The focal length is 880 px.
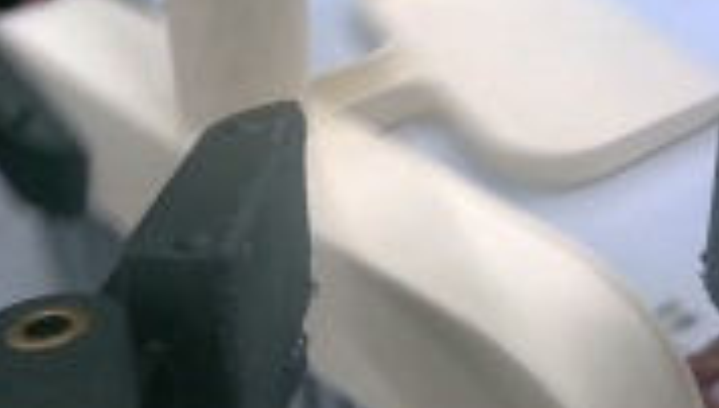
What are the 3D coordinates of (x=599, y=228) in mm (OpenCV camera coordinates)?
(82, 8, 293)

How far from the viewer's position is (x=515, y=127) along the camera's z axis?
1.091 feet

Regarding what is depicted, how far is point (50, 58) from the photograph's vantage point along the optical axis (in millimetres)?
169

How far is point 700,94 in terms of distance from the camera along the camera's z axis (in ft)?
1.066

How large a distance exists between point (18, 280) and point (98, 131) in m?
0.178

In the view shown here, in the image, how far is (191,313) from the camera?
7.4 centimetres

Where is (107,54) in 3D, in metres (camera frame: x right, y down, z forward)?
(-0.047, -0.028, 0.170)

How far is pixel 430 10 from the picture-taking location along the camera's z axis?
1.293 feet

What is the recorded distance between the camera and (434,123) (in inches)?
13.59

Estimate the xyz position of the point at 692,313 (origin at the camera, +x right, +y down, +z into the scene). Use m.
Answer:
(0.103, 0.034, 0.262)

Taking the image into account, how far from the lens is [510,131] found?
33.1cm

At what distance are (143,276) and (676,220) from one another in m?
0.248

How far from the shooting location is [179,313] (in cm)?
7.5

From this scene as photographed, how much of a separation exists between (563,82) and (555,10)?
0.171 feet

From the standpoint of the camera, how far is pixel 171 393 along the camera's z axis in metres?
0.077

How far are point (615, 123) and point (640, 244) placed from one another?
5.8cm

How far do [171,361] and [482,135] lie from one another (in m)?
0.269

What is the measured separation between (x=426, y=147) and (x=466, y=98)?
0.029 meters
